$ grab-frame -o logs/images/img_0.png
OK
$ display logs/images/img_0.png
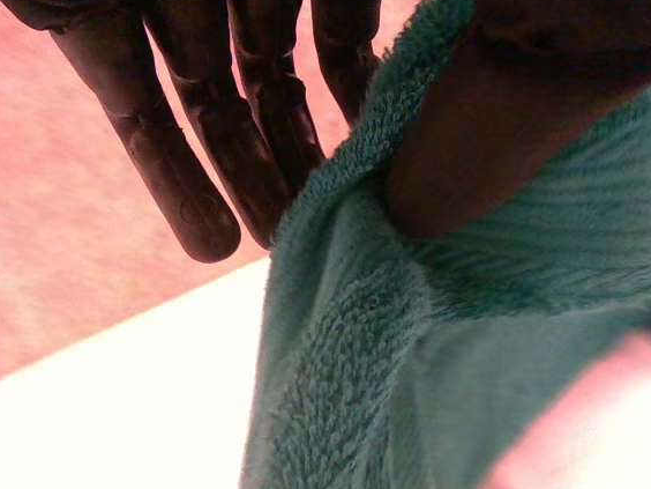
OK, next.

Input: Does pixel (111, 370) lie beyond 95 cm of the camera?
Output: No.
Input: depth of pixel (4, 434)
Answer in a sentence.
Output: Pixel (4, 434) is at a depth of 48.6 cm.
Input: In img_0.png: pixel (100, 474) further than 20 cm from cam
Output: Yes.
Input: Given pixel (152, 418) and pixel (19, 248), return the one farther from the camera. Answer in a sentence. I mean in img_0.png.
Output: For pixel (152, 418) versus pixel (19, 248), the deeper object is pixel (19, 248).
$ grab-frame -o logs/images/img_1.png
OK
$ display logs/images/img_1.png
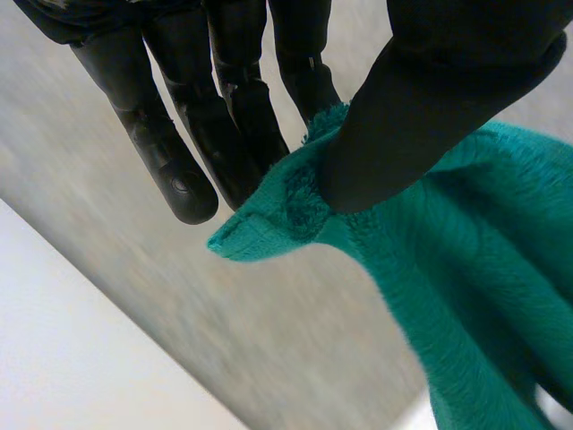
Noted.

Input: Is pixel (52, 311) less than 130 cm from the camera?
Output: Yes.
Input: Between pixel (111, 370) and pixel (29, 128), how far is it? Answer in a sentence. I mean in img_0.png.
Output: The actual distance between pixel (29, 128) and pixel (111, 370) is close to 33.2 cm.
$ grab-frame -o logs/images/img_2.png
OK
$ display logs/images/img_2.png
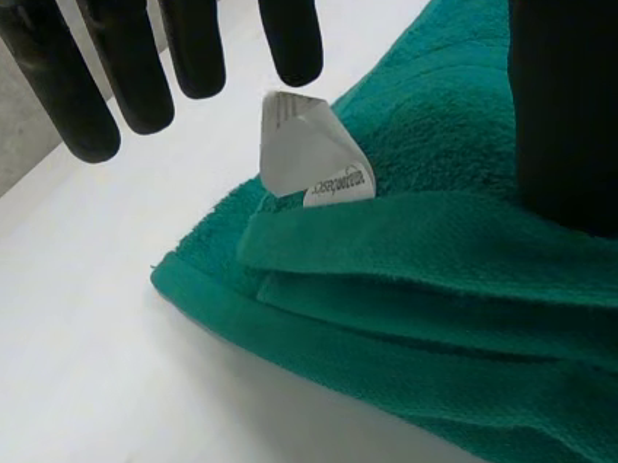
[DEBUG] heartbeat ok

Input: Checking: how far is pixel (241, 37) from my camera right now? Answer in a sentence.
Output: Seen from the camera, pixel (241, 37) lies at a depth of 52.4 cm.
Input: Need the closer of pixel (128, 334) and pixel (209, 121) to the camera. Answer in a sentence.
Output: In this photo, of pixel (128, 334) and pixel (209, 121), the one closer to the camera is pixel (128, 334).
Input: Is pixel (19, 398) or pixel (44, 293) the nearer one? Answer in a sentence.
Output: For pixel (19, 398) versus pixel (44, 293), closer to the camera is pixel (19, 398).
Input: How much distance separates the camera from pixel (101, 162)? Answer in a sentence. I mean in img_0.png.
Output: The estimated depth of pixel (101, 162) from the camera is 62.5 cm.
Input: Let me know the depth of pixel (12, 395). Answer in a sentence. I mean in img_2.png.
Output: The z-distance from the camera to pixel (12, 395) is 27.2 cm.
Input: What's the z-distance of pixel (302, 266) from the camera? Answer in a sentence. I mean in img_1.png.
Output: Relative to the camera, pixel (302, 266) sits at a depth of 65.0 cm.
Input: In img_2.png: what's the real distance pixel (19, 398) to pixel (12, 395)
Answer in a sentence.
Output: distance from pixel (19, 398) to pixel (12, 395) is roughly 0.9 cm
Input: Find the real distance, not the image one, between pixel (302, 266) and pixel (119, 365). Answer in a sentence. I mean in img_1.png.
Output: As the crow flies, pixel (302, 266) to pixel (119, 365) is 33.8 cm.
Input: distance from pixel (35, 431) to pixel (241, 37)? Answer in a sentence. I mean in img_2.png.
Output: Pixel (241, 37) lies at a distance from pixel (35, 431) of about 39.4 cm.
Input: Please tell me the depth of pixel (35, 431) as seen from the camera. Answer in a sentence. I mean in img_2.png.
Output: From where the picture was taken, pixel (35, 431) is about 23.8 cm away.
